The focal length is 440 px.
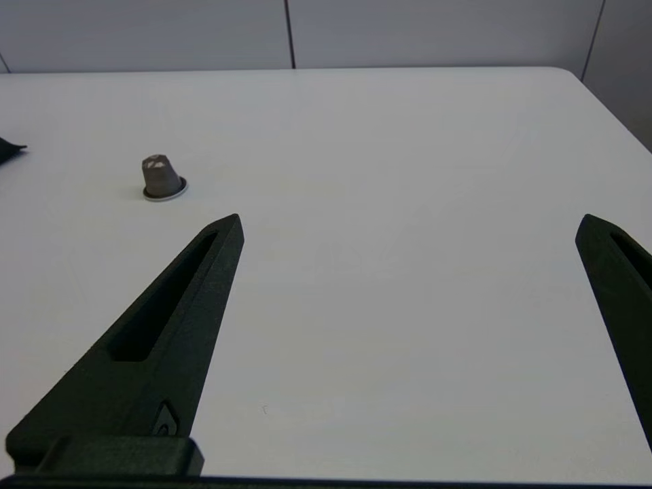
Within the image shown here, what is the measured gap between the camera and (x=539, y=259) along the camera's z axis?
0.268m

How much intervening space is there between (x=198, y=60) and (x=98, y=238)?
1.272ft

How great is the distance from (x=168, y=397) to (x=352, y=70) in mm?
582

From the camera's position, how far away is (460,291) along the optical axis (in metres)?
0.253

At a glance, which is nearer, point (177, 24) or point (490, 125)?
point (490, 125)

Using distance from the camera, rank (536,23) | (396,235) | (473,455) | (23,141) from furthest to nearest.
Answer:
(536,23) → (23,141) → (396,235) → (473,455)

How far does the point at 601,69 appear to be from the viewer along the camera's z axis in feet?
1.882

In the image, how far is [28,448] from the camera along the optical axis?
6.8 cm

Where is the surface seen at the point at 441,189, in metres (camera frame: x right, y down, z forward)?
(0.093, -0.044, 0.344)

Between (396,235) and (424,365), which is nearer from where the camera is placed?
(424,365)

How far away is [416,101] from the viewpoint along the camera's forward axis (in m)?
0.493

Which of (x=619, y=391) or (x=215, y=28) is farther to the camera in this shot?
(x=215, y=28)

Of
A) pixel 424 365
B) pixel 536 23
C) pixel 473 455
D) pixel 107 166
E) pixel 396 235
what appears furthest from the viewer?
pixel 536 23

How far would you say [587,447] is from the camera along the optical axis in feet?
0.567

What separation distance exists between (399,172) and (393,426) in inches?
9.10

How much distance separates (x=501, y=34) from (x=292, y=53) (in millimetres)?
281

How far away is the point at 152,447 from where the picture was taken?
6.4 centimetres

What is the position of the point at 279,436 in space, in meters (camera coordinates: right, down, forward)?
(-0.020, 0.085, 0.195)

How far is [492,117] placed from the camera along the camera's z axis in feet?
1.459

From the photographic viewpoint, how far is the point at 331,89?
0.544m

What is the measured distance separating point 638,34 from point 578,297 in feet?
1.670

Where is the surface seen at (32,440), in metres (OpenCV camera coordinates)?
(-0.043, 0.029, 0.068)

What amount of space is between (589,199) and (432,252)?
0.460 ft
